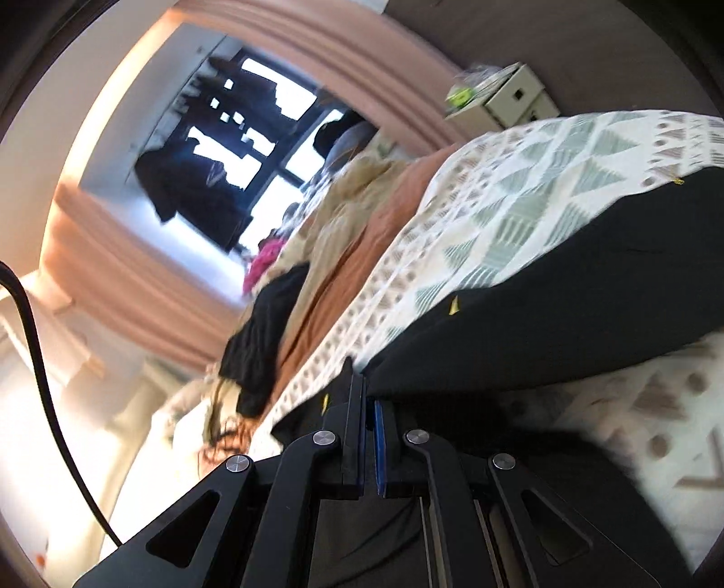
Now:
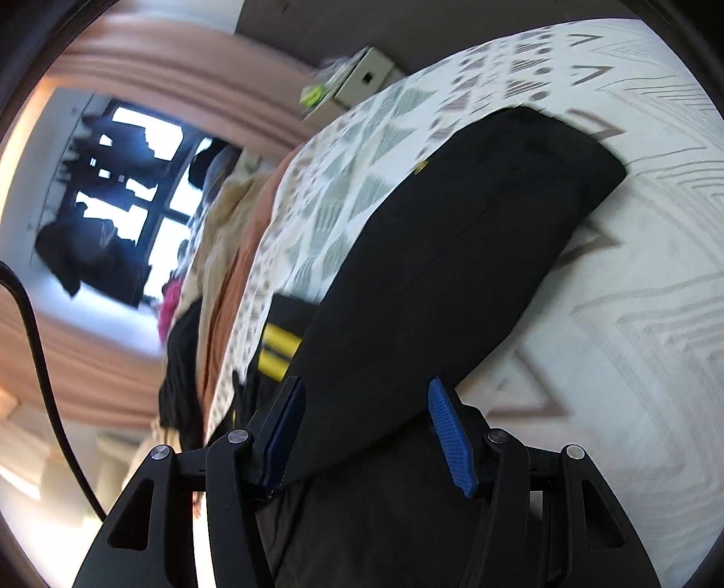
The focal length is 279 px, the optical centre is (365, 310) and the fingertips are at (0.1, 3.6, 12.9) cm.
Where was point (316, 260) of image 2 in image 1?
[499, 274]
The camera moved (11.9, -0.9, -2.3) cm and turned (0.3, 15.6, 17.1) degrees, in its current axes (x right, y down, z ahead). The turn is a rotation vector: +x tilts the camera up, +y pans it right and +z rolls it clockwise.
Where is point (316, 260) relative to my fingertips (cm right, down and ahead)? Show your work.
In image 1: (499, 274)
Lens distortion: too large to triangulate
Depth by eye ≈ 36.3 cm
Right of the camera ≈ -6.5 cm
Down from the camera ≈ -6.6 cm
Offset = (right, down, depth) − fingertips = (-6.5, -6.6, 36.3) − (0.1, 3.6, 12.9) = (-6.6, -10.2, 23.4) cm
Would closing now pinch that exact spot? no
